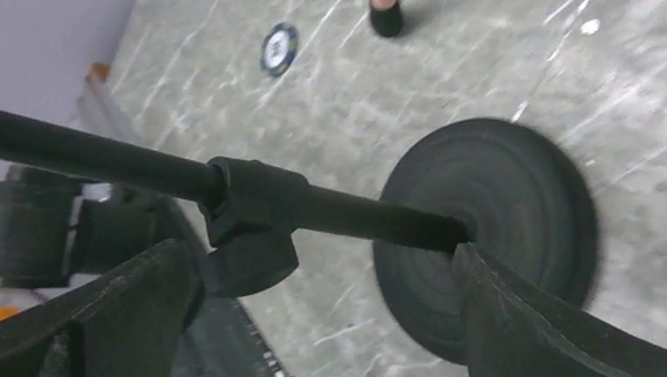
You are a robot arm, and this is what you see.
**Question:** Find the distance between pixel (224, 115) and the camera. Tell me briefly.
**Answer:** Around 47.0 centimetres.

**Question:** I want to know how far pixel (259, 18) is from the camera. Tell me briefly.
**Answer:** About 45.2 centimetres from the camera.

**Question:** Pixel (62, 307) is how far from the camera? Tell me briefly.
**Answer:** Maybe 9.7 centimetres.

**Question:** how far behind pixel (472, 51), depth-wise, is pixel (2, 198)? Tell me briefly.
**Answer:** Around 10.7 centimetres deeper.

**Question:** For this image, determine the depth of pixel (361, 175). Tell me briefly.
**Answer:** Roughly 34.3 centimetres from the viewpoint.

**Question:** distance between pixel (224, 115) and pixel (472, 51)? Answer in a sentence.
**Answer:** They're about 23.5 centimetres apart.

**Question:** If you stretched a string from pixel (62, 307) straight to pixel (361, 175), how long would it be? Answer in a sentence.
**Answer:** My estimate is 25.6 centimetres.

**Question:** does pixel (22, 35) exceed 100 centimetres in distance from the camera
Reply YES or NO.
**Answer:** NO

